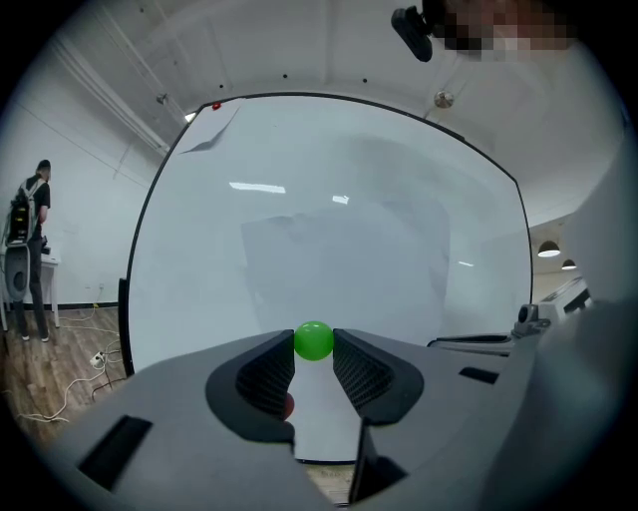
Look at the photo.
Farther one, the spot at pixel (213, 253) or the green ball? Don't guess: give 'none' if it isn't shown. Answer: spot at pixel (213, 253)
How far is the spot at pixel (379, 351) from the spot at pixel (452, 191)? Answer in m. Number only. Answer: 0.372
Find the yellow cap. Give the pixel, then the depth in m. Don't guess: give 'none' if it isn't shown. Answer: none
